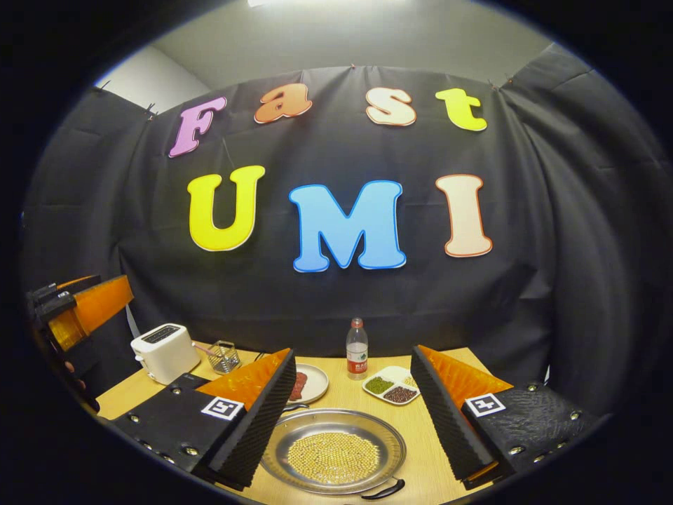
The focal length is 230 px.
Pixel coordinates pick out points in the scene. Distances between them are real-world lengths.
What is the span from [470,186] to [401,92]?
0.50 metres

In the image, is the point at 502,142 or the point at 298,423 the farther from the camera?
the point at 502,142

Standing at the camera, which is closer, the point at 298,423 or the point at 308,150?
the point at 298,423

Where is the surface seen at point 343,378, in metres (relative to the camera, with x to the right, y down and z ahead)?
(0.016, 0.425, 0.574)

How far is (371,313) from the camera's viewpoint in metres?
0.68

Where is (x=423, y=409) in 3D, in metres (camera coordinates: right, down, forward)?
(0.201, 0.425, 0.381)

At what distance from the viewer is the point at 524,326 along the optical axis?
546 mm

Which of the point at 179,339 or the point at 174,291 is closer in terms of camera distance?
the point at 179,339

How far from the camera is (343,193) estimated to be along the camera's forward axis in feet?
2.18

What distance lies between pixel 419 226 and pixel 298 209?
14.84 inches

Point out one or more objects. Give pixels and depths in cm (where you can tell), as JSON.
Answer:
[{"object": "white toaster", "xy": [165, 351]}, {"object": "bottle", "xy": [357, 348], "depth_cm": 55.7}, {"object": "small wire basket", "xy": [222, 356]}]

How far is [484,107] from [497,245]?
2.171 ft

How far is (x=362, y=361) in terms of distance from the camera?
22.02 inches

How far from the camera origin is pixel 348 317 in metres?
0.69

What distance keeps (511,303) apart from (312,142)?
921 millimetres

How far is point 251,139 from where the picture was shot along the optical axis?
670mm

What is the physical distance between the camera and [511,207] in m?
0.59

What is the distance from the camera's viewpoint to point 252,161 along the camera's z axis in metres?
0.68
